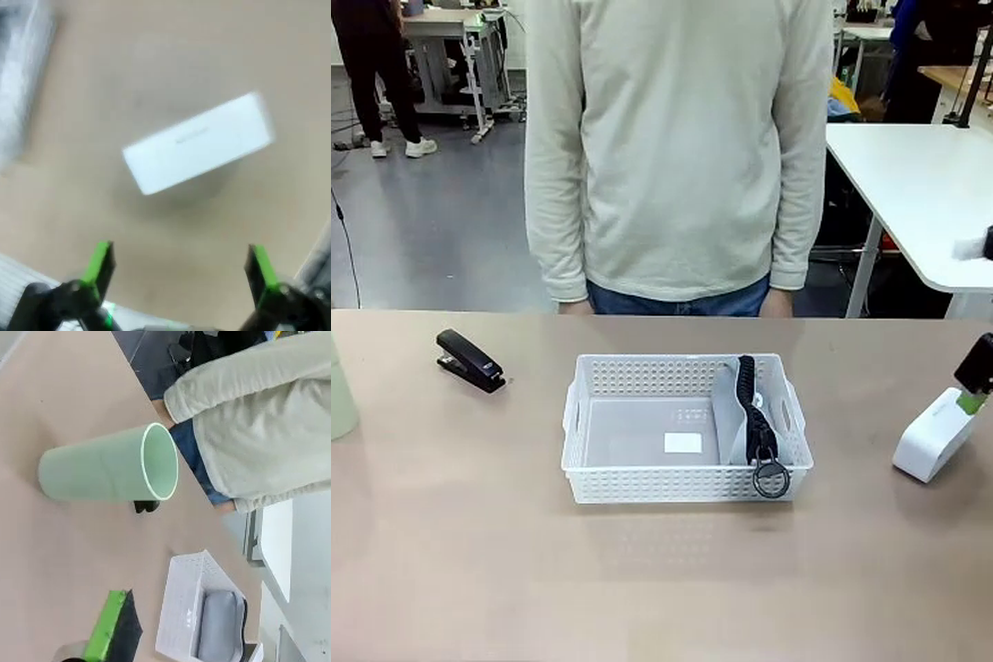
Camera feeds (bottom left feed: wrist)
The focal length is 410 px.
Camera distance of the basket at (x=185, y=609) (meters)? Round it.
0.73 m
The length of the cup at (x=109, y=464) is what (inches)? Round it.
7 in
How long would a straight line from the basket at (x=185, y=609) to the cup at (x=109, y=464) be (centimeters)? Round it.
39 cm
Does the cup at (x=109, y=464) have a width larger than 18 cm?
no
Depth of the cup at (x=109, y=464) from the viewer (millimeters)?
430 mm
